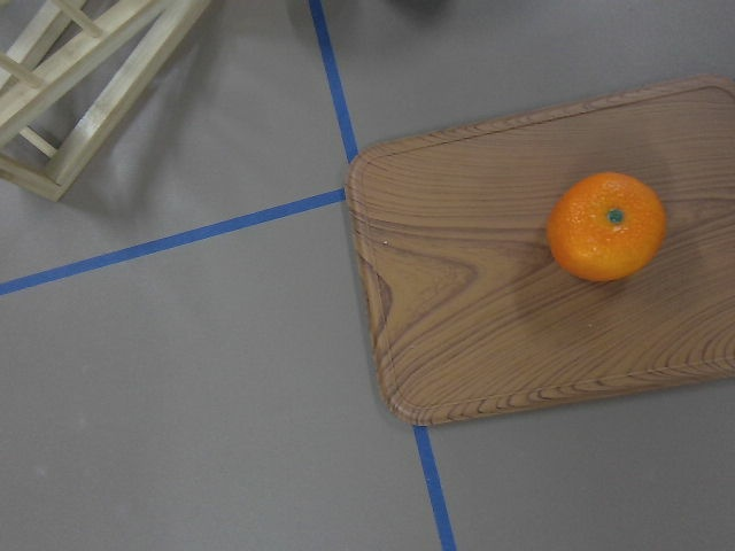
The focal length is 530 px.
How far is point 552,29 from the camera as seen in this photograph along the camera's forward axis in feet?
1.380

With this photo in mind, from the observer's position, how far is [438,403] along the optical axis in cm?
38.1

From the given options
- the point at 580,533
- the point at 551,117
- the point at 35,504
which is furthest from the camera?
the point at 35,504

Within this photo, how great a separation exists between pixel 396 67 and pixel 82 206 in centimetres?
28.9

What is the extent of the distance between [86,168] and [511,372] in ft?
1.268

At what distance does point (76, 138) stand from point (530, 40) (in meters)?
0.379

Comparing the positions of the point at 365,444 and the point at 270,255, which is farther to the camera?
the point at 270,255

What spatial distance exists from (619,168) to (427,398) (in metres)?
0.217

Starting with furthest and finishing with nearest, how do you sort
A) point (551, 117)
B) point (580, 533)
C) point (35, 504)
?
1. point (35, 504)
2. point (551, 117)
3. point (580, 533)

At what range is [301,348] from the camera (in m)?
0.412

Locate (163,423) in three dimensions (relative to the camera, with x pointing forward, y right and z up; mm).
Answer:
(419, -160, -113)

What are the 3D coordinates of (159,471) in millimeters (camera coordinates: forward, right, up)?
(414, -162, -150)

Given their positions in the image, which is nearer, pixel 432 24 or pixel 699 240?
pixel 699 240

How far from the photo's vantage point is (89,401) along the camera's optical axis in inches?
16.91

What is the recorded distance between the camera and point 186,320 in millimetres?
427

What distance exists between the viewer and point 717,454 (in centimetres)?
36.6

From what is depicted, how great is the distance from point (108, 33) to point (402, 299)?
292mm

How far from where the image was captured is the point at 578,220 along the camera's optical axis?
1.111ft

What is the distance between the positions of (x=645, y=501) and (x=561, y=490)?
0.057 metres

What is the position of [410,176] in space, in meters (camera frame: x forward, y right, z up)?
(0.406, 0.032, 0.078)

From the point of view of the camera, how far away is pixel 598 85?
410 millimetres

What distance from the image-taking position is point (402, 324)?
39.2 cm

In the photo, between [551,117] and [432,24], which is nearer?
[551,117]
